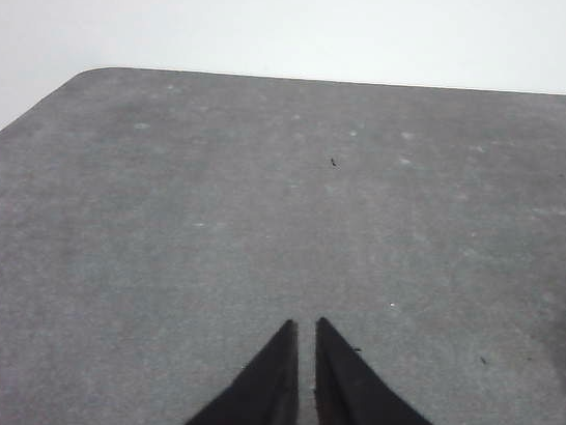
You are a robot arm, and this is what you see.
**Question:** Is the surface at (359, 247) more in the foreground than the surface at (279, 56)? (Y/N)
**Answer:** Y.

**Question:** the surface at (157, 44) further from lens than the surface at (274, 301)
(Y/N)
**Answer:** Y.

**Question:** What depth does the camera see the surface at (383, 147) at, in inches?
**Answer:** 20.6in.

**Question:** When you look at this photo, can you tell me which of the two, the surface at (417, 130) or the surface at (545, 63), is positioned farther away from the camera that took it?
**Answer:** The surface at (545, 63).

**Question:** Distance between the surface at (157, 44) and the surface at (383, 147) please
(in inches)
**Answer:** 15.1in.

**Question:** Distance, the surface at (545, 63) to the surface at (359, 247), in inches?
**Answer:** 21.4in.

